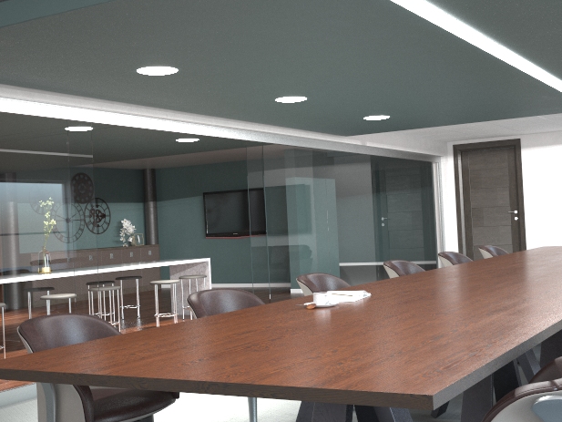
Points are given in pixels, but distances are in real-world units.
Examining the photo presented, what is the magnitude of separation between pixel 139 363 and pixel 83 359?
22 centimetres

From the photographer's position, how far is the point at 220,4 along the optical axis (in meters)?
3.55

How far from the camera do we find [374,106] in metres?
6.90

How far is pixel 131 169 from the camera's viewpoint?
49.2 ft

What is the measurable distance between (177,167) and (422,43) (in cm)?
1085

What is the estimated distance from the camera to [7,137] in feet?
17.6

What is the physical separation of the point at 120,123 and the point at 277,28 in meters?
2.53

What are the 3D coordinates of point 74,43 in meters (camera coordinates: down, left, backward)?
(-0.85, 1.05, -4.17)

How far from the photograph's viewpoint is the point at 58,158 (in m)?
5.72

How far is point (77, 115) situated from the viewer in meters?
5.87

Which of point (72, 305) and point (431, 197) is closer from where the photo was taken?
point (72, 305)

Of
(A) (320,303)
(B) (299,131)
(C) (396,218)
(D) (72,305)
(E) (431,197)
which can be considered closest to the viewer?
(A) (320,303)

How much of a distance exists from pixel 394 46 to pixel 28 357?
9.55 feet

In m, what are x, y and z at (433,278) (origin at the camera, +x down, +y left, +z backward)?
(0.38, -0.87, -4.57)

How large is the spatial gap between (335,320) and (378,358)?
84cm

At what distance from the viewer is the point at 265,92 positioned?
234 inches

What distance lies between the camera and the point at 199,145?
9493 millimetres

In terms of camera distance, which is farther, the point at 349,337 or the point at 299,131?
the point at 299,131

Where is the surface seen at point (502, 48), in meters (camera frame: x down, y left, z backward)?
(-0.95, -1.30, -4.68)

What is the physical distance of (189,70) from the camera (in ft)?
16.4

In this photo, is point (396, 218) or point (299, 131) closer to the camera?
point (299, 131)

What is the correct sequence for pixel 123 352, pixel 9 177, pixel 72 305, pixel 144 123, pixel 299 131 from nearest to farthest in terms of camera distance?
pixel 123 352, pixel 9 177, pixel 72 305, pixel 144 123, pixel 299 131

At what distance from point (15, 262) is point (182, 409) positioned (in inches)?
60.2
